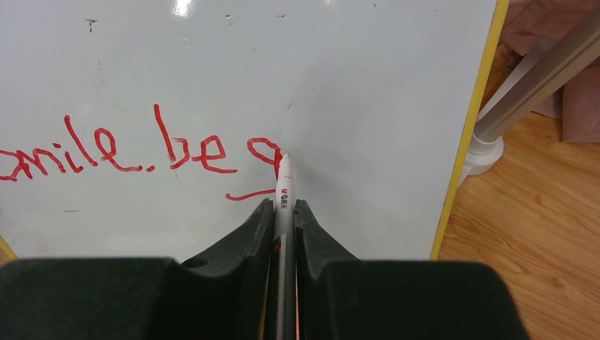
pixel column 150, row 34 camera distance ... 15.8 centimeters
pixel column 139, row 113 camera distance ... 18.1 centimeters
pixel column 493, row 20 camera distance ... 15.3 centimeters
pixel column 436, row 15 camera distance ... 15.2 centimeters
pixel column 353, row 95 camera distance ... 17.4 centimeters
pixel column 85, row 180 camera distance ... 20.7 centimeters
pixel column 232, row 216 observed depth ... 22.4 centimeters
distance pixel column 139, row 113 to pixel column 232, row 216 ... 9.3 centimeters
